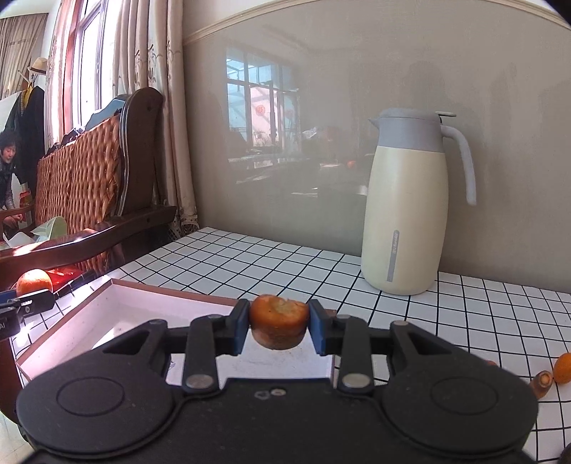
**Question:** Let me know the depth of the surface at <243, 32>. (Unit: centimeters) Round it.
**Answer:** Roughly 49 centimeters.

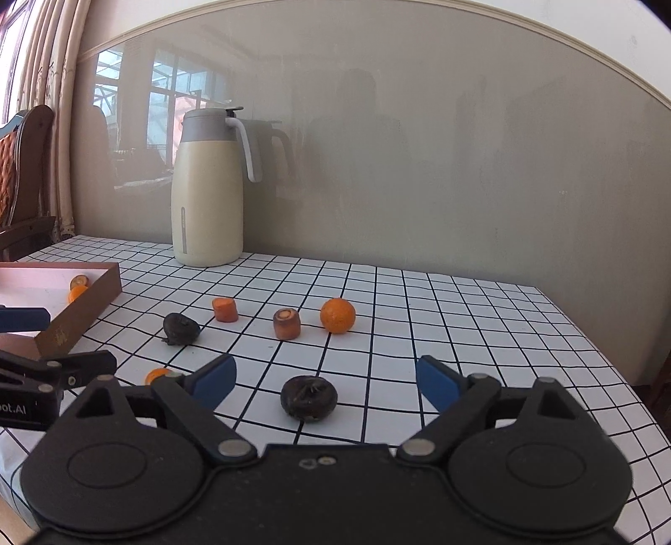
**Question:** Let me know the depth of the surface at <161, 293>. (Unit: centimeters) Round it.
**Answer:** Roughly 41 centimeters.

